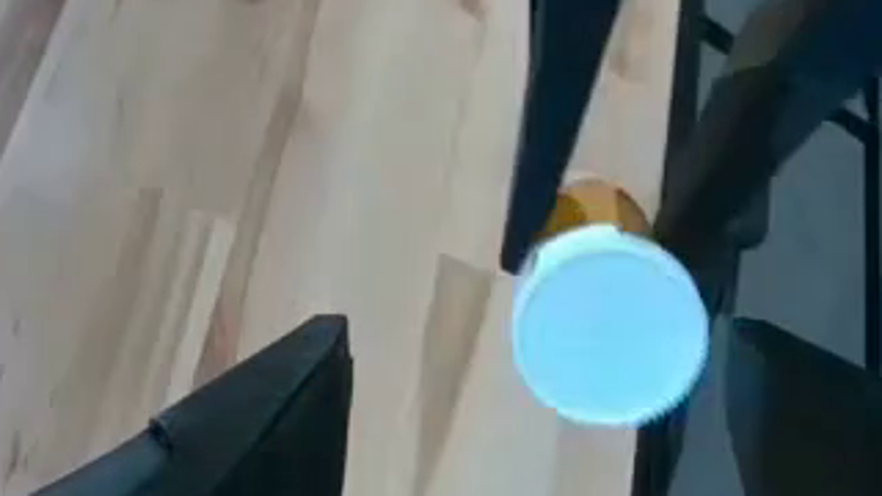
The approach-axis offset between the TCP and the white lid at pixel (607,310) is 23 mm.
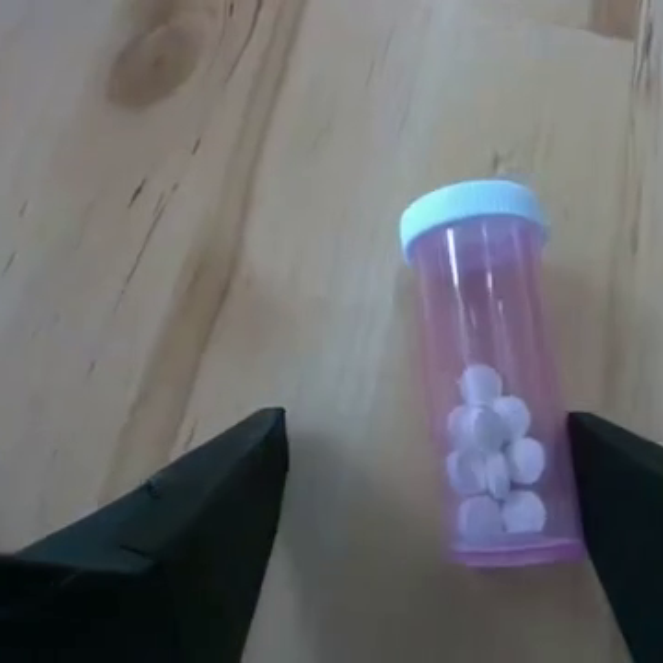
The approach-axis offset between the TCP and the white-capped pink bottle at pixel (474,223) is 6 mm.
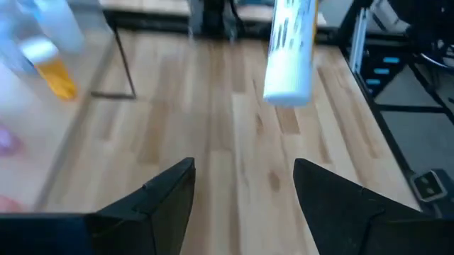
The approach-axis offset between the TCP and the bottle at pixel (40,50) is 134 mm.
